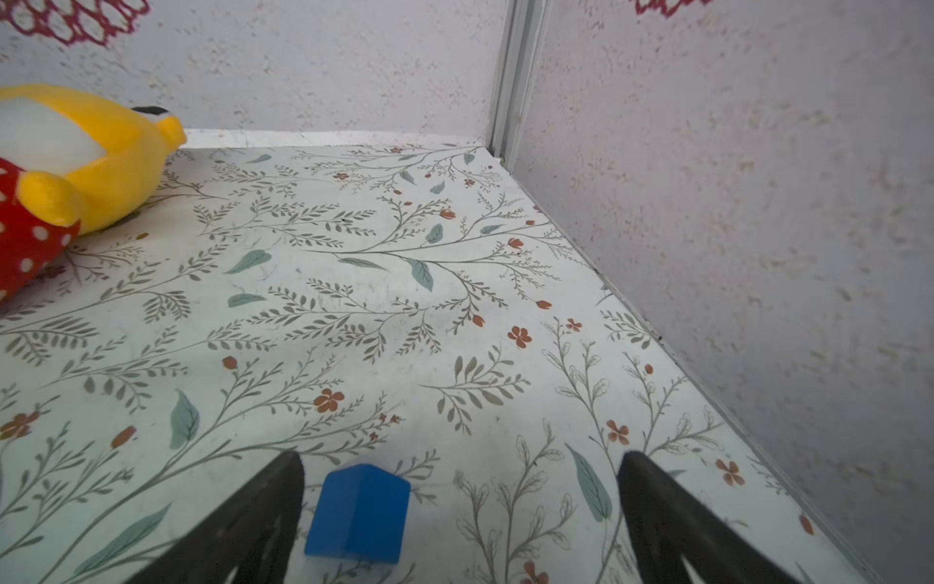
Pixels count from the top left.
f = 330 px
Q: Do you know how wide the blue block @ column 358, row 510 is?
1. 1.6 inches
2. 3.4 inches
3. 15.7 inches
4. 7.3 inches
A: 1. 1.6 inches
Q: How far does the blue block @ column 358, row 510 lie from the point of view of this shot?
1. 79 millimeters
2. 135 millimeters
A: 2. 135 millimeters
